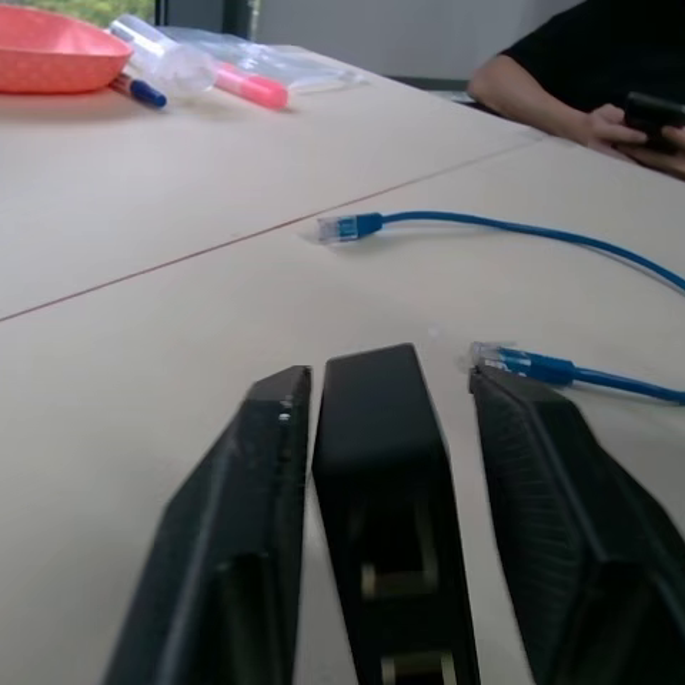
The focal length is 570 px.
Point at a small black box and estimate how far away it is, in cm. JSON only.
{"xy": [371, 427], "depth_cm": 7.8}
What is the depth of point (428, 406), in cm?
8.2
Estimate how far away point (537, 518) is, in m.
0.066
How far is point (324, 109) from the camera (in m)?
0.534
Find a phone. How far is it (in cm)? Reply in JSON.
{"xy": [651, 107], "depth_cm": 81.3}
